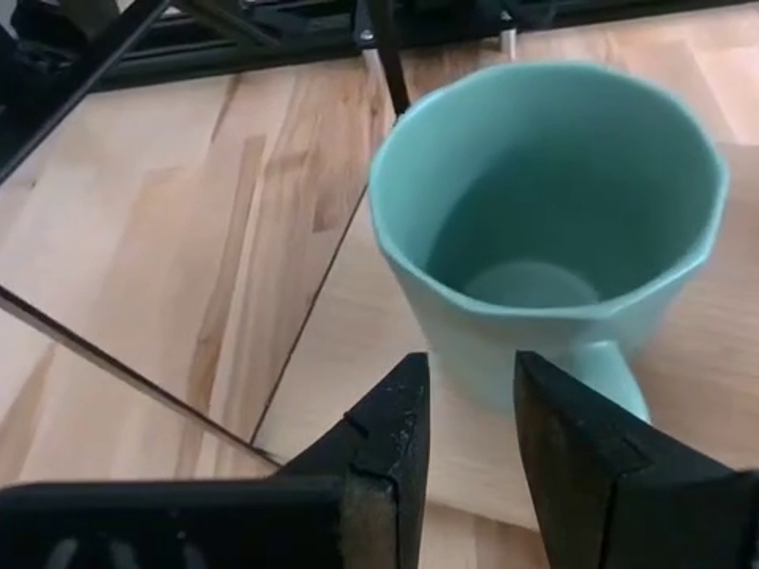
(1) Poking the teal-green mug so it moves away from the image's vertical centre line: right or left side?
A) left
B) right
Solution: A)
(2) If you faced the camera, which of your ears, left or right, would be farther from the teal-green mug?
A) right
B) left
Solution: A)
